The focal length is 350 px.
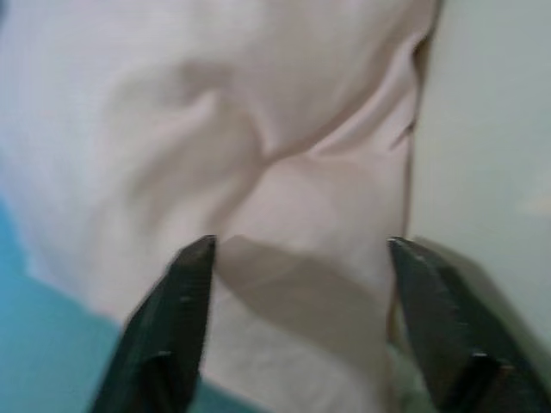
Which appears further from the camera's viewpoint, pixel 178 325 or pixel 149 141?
pixel 149 141

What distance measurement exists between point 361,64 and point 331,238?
6.1 centimetres

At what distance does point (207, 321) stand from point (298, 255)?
0.130 ft

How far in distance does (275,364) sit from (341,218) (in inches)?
2.58

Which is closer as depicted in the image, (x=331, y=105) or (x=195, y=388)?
(x=195, y=388)

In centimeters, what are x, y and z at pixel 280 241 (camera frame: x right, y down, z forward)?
(0.1, 1.4, 12.2)

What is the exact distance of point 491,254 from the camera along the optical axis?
0.330 ft

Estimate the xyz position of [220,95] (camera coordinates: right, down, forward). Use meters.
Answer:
(-0.018, -0.035, 0.113)

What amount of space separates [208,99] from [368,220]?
0.07 metres

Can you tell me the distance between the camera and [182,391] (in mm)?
76

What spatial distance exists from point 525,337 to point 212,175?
9.9 centimetres

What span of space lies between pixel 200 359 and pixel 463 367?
6.0cm

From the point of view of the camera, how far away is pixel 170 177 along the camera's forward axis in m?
0.11

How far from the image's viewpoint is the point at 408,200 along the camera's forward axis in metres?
0.13

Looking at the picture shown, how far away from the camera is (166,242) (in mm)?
120

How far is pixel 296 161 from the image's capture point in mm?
131

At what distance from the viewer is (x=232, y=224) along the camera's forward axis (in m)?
0.12

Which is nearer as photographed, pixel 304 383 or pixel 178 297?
pixel 178 297

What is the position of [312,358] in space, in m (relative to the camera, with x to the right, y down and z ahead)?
(0.014, 0.060, 0.133)

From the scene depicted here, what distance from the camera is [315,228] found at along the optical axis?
121 mm

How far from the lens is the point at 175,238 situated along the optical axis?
12.0 centimetres
